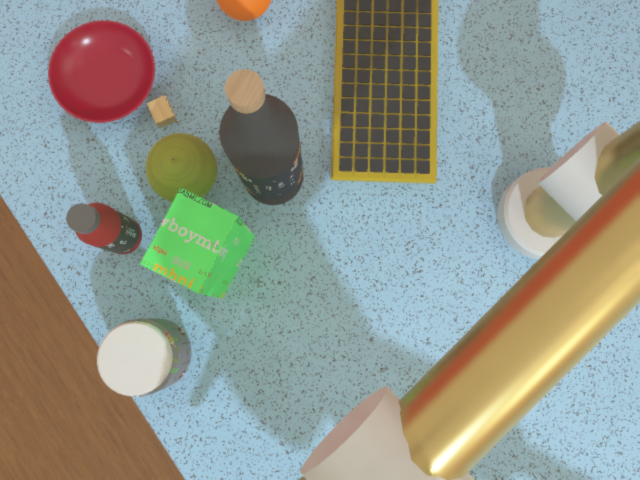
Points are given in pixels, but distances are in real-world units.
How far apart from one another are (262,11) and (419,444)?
580 mm

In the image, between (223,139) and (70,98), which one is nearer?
(223,139)

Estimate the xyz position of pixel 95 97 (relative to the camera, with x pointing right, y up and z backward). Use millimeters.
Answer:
(-284, 180, -797)

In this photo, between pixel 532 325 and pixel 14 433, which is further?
pixel 14 433

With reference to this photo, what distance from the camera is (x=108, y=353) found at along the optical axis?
660 millimetres

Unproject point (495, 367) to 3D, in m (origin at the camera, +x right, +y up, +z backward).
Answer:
(0.110, -0.080, -0.393)

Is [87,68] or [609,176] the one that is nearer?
[609,176]

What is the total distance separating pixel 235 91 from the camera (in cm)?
48.9

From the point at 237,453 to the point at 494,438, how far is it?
0.422 m

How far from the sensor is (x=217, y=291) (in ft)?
2.324

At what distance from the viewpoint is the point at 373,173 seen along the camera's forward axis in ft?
2.540

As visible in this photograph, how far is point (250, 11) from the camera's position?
0.770 meters

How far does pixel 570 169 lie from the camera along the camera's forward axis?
57.4 centimetres

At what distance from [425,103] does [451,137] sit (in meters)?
0.055

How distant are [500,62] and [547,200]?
0.755ft

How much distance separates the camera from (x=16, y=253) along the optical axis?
1.708 metres

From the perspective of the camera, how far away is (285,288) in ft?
2.528

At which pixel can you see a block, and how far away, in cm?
(162, 111), 77.8 cm

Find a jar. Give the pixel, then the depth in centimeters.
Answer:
(143,356), 66.0 centimeters
